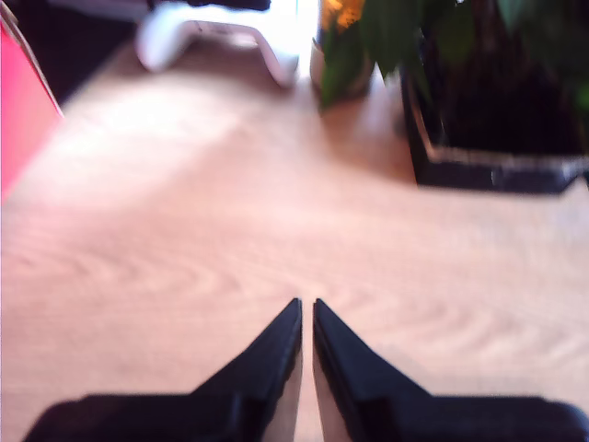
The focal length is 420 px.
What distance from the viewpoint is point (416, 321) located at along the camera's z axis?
259mm

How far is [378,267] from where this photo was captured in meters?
0.283

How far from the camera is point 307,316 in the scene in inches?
10.19

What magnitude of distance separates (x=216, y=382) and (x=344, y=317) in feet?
0.605

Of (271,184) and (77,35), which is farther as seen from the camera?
(77,35)

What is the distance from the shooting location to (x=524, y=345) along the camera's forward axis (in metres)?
0.253

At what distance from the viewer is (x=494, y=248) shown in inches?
11.71

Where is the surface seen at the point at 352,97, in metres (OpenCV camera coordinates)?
(0.049, -0.118, 0.398)

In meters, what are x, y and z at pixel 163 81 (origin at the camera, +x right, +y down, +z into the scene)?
(-0.131, -0.135, 0.405)

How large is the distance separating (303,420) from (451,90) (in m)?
0.267

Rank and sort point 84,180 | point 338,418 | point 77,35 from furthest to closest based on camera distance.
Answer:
point 77,35, point 84,180, point 338,418

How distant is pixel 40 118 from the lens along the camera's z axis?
332 millimetres

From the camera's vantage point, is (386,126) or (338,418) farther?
(386,126)

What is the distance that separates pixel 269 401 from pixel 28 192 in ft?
1.015

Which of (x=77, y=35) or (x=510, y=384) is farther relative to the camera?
(x=77, y=35)

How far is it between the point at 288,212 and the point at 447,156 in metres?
0.120

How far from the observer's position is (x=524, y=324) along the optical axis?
26.2 centimetres

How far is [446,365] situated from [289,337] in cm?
17.5

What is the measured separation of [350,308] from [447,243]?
90mm

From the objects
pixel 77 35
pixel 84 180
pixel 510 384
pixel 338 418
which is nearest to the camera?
pixel 338 418

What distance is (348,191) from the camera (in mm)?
326

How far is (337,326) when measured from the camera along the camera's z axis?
109mm

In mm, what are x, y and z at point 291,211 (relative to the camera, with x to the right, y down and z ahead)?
(-6, -7, 311)
